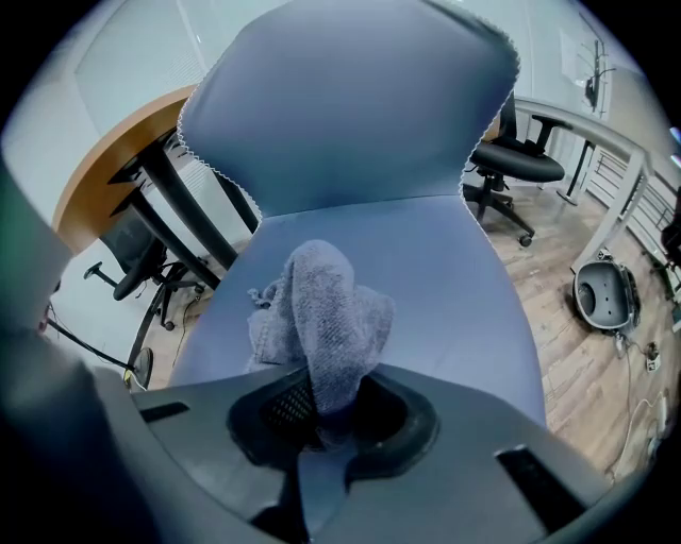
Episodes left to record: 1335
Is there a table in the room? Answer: Yes, there is.
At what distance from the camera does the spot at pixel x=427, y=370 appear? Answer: 10.4 cm
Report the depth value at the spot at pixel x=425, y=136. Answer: 14.9 cm
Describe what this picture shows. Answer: A gripper is at a crumpled grey cloth over a blue chair, with tables, black office chairs and a wood-look floor around it.
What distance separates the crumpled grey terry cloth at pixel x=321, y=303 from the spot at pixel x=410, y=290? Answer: 9.9 cm
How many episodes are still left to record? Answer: There are 1335 episodes left to record.
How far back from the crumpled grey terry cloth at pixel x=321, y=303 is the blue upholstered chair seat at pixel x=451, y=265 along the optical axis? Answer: 6.6 cm
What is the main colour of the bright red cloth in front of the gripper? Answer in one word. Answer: Grey
